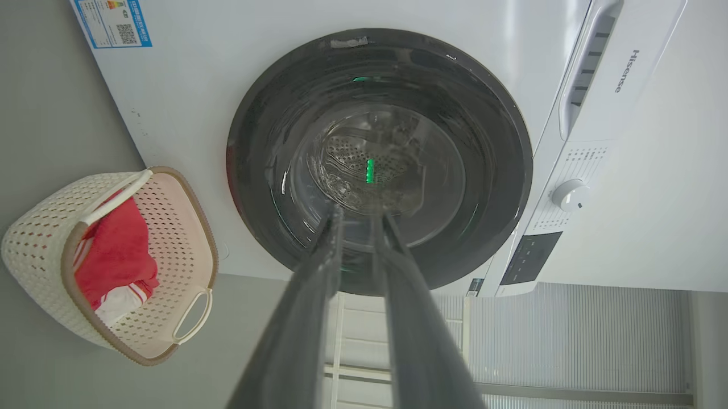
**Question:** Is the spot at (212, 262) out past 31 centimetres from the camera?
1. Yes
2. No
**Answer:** 1. Yes

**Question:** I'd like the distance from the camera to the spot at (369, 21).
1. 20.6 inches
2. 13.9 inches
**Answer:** 2. 13.9 inches

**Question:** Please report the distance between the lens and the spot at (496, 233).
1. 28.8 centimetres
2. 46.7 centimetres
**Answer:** 2. 46.7 centimetres

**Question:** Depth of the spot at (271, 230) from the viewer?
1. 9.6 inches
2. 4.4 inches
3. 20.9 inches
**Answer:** 3. 20.9 inches

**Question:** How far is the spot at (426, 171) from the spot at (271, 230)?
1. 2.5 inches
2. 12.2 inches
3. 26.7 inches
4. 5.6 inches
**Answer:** 2. 12.2 inches

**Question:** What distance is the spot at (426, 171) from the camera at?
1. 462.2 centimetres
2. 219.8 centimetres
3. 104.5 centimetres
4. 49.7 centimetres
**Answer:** 4. 49.7 centimetres

